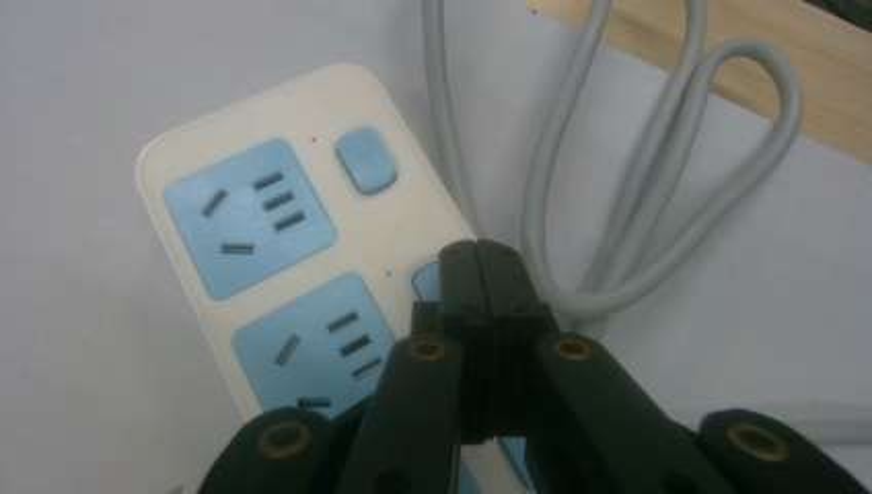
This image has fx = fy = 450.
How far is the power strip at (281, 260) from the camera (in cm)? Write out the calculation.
Real size ≈ 6.9 cm
Edge pixels: (192, 302), (442, 187)
Size in pixels = √((442 - 192)² + (302 - 187)²) = 275 px
Distance = focal length × real size / size in pixels = 450 × 6.9 / 275 = 11.3 cm
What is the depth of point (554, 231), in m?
0.158
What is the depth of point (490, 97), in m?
0.169
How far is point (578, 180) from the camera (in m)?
0.165
